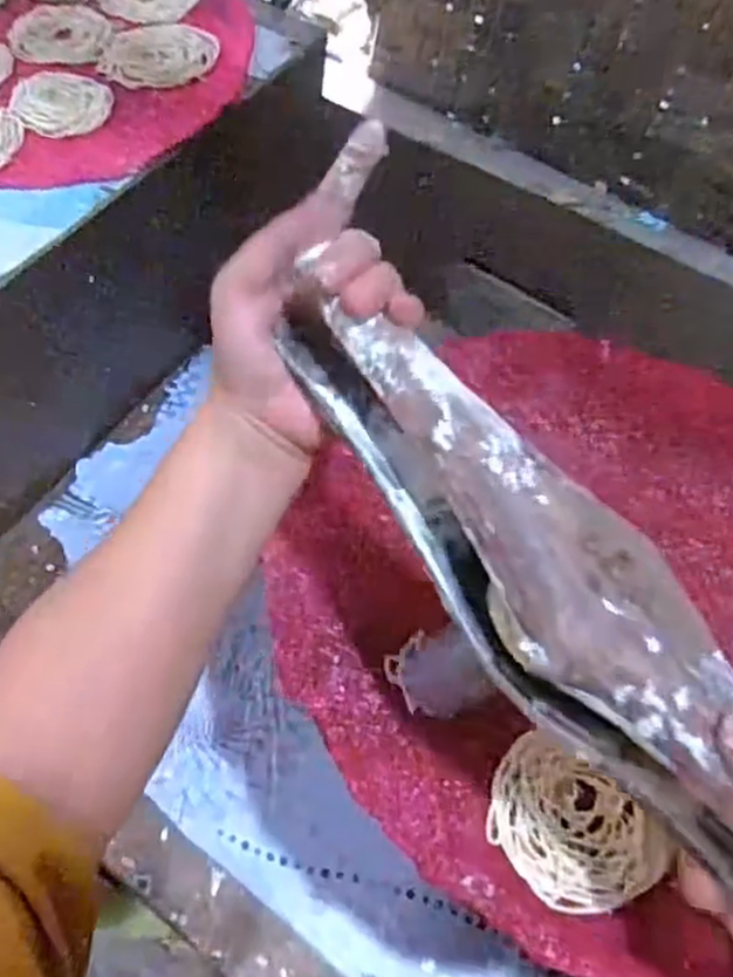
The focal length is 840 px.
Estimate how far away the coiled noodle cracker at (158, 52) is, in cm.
64.9
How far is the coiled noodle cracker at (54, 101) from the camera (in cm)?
61.2
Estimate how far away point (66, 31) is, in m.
0.656
